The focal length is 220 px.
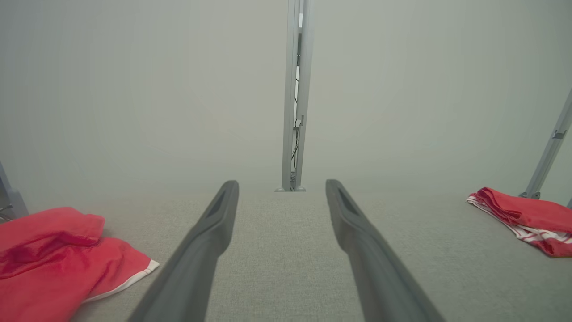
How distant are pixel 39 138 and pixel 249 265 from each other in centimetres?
87.0

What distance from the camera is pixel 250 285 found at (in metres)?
0.258

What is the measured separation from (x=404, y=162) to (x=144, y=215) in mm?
811

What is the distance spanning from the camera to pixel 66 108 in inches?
25.29

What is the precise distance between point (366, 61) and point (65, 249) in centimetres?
79.3

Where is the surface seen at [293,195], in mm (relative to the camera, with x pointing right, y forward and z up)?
(18, 494, -53)

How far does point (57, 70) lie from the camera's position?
601mm

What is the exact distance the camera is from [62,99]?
632mm

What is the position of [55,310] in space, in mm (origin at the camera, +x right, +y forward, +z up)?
(-218, 194, -132)

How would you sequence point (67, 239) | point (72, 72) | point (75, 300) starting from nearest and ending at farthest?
point (75, 300) < point (67, 239) < point (72, 72)

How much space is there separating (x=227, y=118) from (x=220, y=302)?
1.845ft

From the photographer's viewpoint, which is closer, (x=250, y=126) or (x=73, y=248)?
(x=73, y=248)

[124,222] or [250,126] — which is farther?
[250,126]

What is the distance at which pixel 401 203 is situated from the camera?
1.525ft

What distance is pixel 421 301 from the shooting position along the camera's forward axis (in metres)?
0.053

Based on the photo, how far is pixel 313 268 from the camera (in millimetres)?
282

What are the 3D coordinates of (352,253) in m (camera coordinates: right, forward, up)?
(0.023, 0.076, -0.029)

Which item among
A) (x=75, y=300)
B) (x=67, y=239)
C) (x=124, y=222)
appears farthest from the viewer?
(x=124, y=222)

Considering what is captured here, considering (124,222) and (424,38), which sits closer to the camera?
(124,222)

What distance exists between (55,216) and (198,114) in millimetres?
467

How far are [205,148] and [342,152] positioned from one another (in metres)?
0.468

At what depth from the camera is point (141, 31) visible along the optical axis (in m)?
0.585

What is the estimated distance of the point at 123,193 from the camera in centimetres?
75.9
